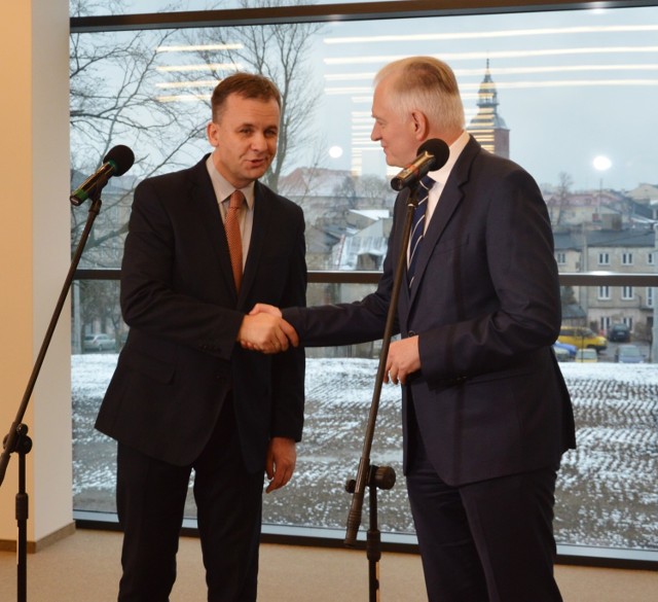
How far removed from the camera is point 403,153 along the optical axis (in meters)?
2.26

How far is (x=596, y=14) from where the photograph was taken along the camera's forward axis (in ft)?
13.9

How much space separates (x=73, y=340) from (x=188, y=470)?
2.43 metres

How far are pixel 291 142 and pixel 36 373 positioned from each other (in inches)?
96.3

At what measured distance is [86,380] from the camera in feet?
15.9

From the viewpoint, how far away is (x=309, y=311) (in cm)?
261

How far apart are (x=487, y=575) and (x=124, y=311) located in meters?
1.18

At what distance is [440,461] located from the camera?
2154mm

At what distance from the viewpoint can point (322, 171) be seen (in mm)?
4582

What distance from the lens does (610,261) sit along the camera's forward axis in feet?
14.1

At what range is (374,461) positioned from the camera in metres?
4.57

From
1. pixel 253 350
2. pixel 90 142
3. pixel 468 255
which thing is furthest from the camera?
pixel 90 142

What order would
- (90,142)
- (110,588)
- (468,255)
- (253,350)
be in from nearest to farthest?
(468,255) → (253,350) → (110,588) → (90,142)

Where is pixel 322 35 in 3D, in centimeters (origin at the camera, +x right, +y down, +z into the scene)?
(-3, -132, 453)

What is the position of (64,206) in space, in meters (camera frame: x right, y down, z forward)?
(-1.31, -0.47, 4.50)

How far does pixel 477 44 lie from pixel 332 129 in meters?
0.81

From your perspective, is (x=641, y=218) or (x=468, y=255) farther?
(x=641, y=218)

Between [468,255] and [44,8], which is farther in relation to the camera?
[44,8]

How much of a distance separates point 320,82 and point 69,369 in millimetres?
1910

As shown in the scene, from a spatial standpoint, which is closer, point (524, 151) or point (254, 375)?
point (254, 375)

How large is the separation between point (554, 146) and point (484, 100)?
0.40 meters

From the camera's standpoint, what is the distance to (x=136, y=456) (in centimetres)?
253

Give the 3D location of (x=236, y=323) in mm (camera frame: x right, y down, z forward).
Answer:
(-248, 61, 2449)
